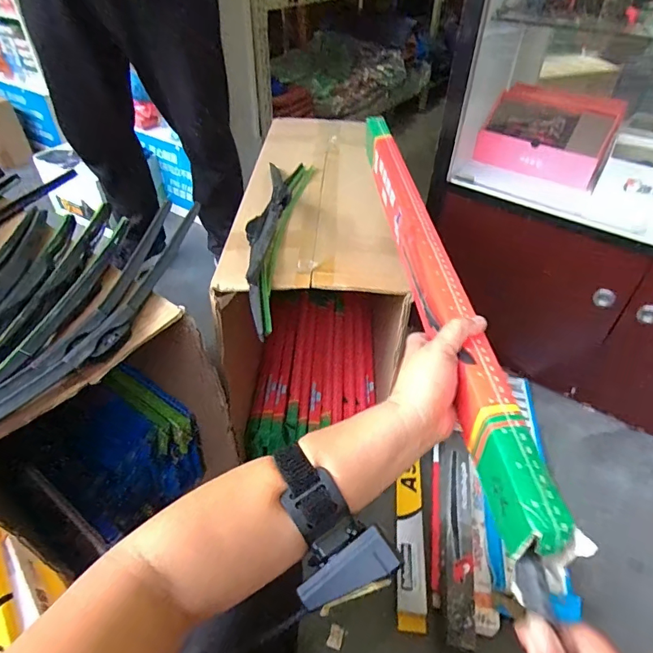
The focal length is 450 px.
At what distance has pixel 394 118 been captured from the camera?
7.842 ft

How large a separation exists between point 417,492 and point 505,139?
781mm

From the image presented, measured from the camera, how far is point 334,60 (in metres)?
1.88

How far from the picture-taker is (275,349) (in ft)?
3.61

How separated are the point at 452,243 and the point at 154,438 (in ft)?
2.60

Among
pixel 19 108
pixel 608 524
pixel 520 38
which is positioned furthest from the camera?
pixel 19 108

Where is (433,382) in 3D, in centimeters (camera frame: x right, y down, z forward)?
(8.0, 4.2, 33.8)

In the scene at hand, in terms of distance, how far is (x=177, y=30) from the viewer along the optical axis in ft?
3.40

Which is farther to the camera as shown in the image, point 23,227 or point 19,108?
point 19,108

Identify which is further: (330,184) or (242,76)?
(242,76)

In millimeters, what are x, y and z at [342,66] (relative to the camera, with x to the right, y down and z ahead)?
(69, -1117, 1927)

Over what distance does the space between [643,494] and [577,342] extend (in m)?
0.34

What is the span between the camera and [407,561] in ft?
2.73

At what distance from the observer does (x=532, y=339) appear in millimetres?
1105

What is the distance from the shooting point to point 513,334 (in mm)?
1130

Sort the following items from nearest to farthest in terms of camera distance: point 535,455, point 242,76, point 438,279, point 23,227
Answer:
point 535,455 < point 438,279 < point 23,227 < point 242,76

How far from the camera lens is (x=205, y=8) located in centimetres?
105.6

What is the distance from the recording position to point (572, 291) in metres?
1.00

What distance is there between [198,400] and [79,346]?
347mm

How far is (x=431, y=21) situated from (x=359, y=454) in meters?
2.55

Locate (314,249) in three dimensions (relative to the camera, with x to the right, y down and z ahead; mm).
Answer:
(-17, -113, 658)

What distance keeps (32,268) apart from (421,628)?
832 mm

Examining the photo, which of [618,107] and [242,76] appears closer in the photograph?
[618,107]
